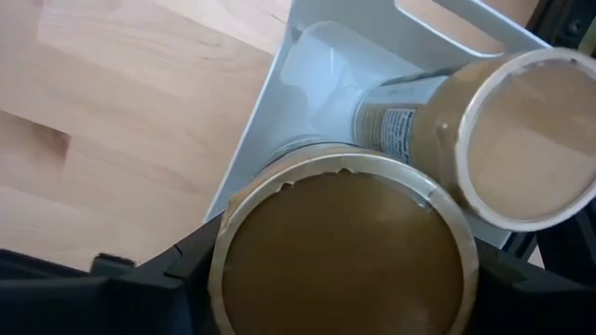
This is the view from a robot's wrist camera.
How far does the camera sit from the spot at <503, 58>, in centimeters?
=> Approx. 9.3 cm
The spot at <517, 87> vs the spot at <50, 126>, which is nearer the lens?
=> The spot at <517, 87>
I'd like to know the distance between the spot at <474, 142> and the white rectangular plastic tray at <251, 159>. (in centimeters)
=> Approx. 14.1 cm
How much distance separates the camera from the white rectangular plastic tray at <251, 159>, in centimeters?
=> Approx. 20.4 cm
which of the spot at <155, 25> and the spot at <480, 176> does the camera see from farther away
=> The spot at <155, 25>
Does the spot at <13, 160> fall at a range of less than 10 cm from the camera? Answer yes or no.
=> No
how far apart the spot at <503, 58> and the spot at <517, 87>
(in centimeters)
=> Approx. 1.0 cm
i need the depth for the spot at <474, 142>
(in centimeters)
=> Approx. 9.3 cm
